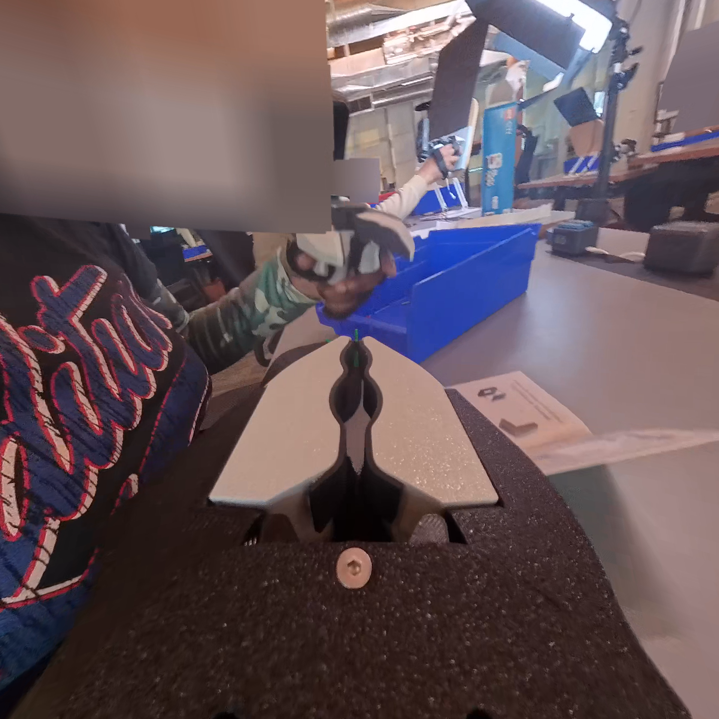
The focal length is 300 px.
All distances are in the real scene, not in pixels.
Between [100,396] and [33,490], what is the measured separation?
5.7cm

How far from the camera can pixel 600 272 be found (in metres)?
0.498

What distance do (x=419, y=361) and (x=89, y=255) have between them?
1.036 ft

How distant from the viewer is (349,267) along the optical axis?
0.918 feet

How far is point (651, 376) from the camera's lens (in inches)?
10.57

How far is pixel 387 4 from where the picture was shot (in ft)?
11.358

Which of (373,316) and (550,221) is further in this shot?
(550,221)

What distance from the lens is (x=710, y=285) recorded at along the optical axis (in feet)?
1.258

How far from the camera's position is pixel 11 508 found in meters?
0.133

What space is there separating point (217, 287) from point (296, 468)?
14.397 feet

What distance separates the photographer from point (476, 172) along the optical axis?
2447 millimetres

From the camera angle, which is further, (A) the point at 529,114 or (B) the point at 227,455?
(A) the point at 529,114

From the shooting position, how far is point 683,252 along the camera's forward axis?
0.415 meters

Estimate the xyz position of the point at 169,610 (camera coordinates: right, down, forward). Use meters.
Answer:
(-0.028, 0.037, 0.045)

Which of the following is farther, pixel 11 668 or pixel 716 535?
pixel 716 535

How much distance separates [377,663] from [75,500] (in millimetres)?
189

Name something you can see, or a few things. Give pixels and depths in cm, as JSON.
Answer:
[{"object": "blue bin", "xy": [467, 272], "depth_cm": 36.1}, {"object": "camouflage sleeve", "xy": [252, 307], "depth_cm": 36.1}]

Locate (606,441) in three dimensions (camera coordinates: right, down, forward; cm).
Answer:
(14.0, 4.6, 17.1)
